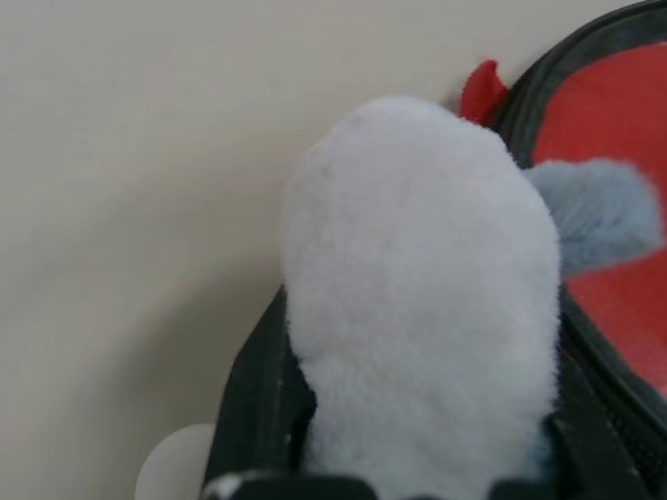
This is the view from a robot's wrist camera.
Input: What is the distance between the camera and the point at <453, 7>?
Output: 203 millimetres.
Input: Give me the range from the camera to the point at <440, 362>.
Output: 63 millimetres.
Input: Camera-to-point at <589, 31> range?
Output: 176 millimetres.
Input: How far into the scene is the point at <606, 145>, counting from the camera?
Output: 147 millimetres.
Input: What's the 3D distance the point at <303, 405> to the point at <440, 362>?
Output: 18 millimetres.
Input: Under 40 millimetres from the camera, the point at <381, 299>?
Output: No.
